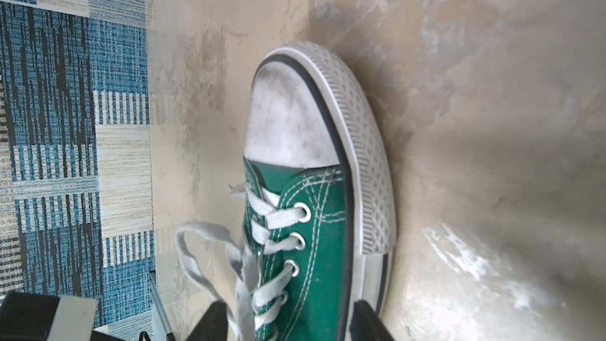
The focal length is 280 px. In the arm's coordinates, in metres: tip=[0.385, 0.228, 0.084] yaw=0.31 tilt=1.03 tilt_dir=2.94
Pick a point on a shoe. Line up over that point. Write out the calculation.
Shoe: at (311, 257)
Spot straight below the gripper: (385, 278)
Gap right in the image ≈ -0.028 m
Gap up in the image ≈ 0.004 m
Image right, in the arm's axes = (cos(yaw), sin(yaw)) = (cos(0.31), sin(0.31)) = (0.952, 0.305)
Image up, in the arm's axes = (-sin(yaw), cos(yaw)) = (-0.305, 0.952)
Move = gap right × image right + gap up × image up = -0.028 × (0.952, 0.305) + 0.004 × (-0.305, 0.952) = (-0.028, -0.005) m
New position = tip + move = (0.385, 0.228) + (-0.028, -0.005) = (0.357, 0.223) m
Length of the move = √((-0.028)² + (-0.005)²) = 0.028 m
Lined up before moving (within 0.02 m)? 0.028 ≥ 0.02, so no
